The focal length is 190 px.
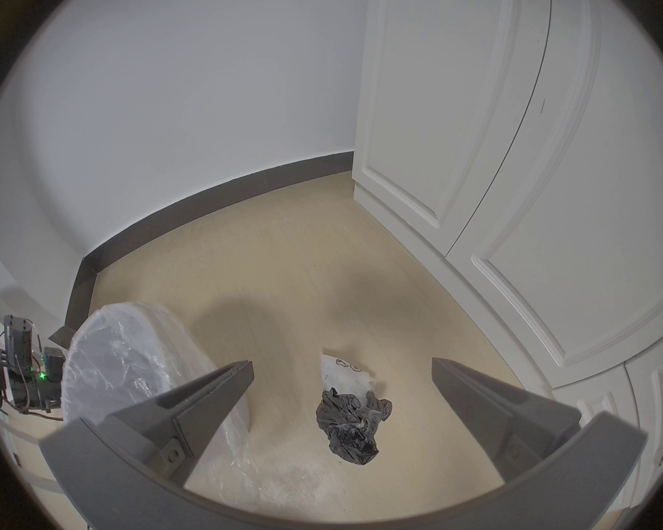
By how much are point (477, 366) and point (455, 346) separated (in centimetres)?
7.5

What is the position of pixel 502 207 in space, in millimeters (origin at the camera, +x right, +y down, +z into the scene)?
(283, -97, 237)

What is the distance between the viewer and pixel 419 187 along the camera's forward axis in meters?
0.383

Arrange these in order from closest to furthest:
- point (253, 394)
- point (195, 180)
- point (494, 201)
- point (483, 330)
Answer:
point (494, 201) → point (253, 394) → point (483, 330) → point (195, 180)

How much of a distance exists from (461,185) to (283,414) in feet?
1.762

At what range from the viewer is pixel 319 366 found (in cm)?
34.1

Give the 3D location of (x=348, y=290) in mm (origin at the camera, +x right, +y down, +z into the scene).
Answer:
(40, 62, 446)

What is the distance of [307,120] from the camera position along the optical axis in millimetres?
568

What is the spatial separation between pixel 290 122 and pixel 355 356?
72.0cm

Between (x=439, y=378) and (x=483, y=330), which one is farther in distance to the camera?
(x=483, y=330)

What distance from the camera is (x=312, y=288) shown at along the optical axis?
1.472 ft

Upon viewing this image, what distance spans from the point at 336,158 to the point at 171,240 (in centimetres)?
71.3

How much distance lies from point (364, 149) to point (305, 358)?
1.811ft

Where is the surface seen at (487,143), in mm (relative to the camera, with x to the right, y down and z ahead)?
(246, -197, 214)

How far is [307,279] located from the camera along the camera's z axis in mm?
463

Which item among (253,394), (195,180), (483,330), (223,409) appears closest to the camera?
(223,409)

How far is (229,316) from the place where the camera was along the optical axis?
0.397m

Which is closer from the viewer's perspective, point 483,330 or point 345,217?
point 483,330

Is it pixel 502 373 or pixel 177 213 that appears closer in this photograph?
pixel 502 373

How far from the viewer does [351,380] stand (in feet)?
0.889

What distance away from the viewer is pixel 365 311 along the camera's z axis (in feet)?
1.356

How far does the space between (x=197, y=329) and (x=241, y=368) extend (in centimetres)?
41.4

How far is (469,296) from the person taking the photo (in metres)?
0.375
